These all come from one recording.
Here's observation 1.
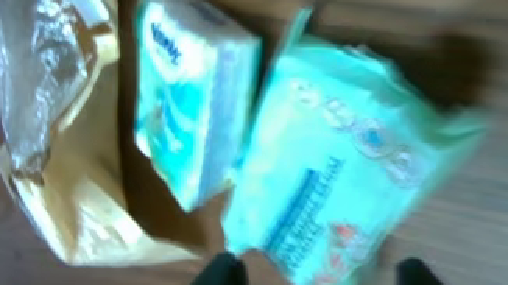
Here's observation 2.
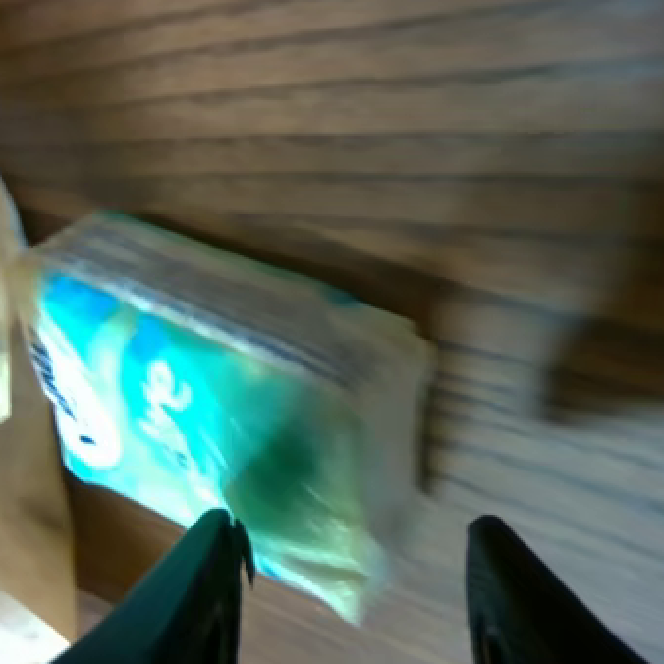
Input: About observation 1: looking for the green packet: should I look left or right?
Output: right
